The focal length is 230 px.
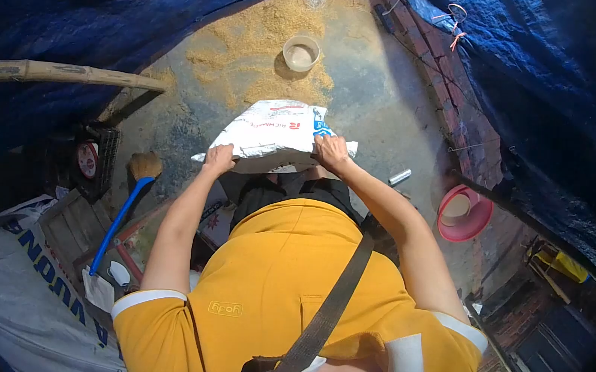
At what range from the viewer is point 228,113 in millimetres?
1159

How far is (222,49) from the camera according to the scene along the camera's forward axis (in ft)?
3.429

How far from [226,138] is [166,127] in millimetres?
784

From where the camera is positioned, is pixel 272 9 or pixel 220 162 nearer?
pixel 220 162

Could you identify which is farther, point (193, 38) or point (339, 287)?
point (193, 38)

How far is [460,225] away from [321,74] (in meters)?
1.459

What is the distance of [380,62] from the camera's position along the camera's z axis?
113.1 cm

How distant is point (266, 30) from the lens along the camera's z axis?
102.5 cm

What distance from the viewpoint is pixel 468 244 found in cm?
148.6

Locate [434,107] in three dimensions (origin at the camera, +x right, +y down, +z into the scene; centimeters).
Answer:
(86.9, -48.2, 121.6)

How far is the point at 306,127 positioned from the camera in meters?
0.756

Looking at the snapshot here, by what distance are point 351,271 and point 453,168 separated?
1464 millimetres

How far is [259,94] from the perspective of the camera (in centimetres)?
113.6

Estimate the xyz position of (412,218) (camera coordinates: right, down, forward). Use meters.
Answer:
(0.182, 0.053, 0.333)

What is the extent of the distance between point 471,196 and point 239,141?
158.9cm

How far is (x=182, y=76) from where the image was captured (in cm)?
107.5

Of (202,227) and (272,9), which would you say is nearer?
(272,9)

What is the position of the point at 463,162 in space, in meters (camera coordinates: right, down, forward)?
(1.132, -0.137, 1.271)

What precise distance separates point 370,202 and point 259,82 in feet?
3.186

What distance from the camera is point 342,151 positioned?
515mm

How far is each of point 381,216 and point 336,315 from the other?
9.28 inches

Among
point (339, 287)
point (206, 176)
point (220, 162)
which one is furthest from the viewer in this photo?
point (220, 162)

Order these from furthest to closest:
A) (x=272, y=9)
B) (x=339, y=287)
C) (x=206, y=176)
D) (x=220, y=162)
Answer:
(x=272, y=9) → (x=220, y=162) → (x=206, y=176) → (x=339, y=287)
